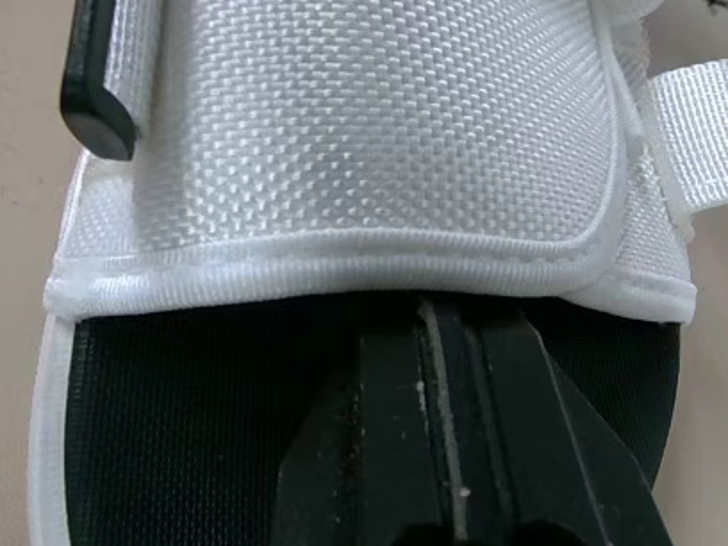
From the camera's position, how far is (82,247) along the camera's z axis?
0.081 metres

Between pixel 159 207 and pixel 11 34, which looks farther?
pixel 11 34

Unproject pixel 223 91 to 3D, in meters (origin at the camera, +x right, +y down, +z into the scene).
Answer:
(-0.016, -0.020, 0.078)

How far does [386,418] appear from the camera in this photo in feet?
0.206

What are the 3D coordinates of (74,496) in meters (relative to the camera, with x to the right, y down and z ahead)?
(-0.035, 0.027, 0.085)

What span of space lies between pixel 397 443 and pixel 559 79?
0.060m

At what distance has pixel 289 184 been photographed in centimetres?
7.5

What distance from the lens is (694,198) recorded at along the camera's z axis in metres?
0.128

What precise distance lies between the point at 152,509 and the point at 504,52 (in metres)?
0.072

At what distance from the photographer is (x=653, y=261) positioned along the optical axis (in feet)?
0.366

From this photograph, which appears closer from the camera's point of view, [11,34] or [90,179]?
[90,179]

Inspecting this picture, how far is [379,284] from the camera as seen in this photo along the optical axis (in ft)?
0.240

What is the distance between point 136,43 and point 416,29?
0.032m

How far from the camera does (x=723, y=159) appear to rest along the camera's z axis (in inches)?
4.98

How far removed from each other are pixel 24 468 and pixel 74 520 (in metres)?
0.018

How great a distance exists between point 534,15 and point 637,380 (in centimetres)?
5.9

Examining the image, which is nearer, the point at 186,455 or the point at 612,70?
the point at 186,455

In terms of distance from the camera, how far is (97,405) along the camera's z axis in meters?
0.086

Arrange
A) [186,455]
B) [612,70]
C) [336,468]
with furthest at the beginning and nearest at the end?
[612,70]
[186,455]
[336,468]

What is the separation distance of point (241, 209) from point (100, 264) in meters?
0.018

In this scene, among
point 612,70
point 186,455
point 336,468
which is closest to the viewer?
point 336,468

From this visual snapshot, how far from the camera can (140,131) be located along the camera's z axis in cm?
7.7

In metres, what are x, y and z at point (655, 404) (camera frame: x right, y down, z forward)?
(0.049, 0.022, 0.117)
